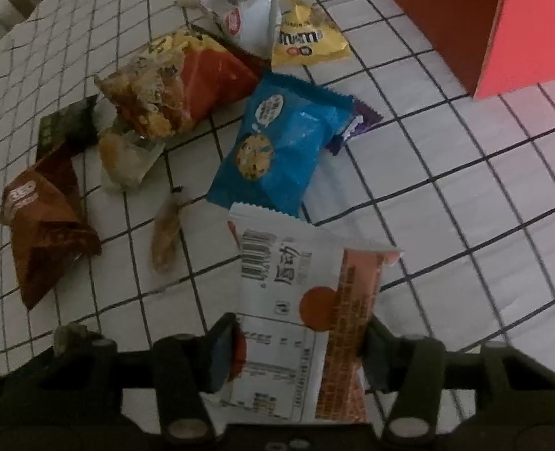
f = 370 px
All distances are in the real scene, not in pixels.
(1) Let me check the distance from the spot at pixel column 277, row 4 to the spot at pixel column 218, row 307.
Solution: 7.4 inches
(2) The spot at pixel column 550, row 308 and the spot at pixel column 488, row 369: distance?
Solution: 5.3 inches
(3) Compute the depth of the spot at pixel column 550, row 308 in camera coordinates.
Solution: 6.3 inches
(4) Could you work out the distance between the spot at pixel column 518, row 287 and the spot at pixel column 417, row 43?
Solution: 7.2 inches
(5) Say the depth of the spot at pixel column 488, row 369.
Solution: 2.8 inches
